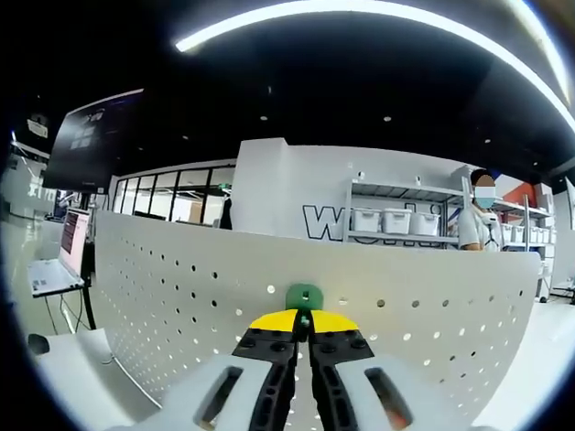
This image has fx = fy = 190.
1. Less than 0.06 metres between the lens and the green hook assembly @ (303, 296)? Yes or no?
No
2. Let me know whether pixel (262, 172) is farther from the camera than 2 metres. Yes or no?
Yes
3. Which is nearest the camera out of pixel (364, 194) and the plate @ (179, 288)?
In the depth comparison of pixel (364, 194) and the plate @ (179, 288), the closer one is the plate @ (179, 288).
4. Work out how far the green hook assembly @ (303, 296) is from pixel (364, 194). (in m)
A straight line from the green hook assembly @ (303, 296) to pixel (364, 194) would be 2.47 metres long.
5. Work out how far pixel (348, 266) is from the camera's viewpoint. (in m)
Pixel (348, 266) is at a depth of 0.12 metres.
6. How far would I have to move to get from pixel (348, 266) to the plate @ (179, 288) in a straight line (m)?
As the crow flies, pixel (348, 266) to the plate @ (179, 288) is 0.16 metres.
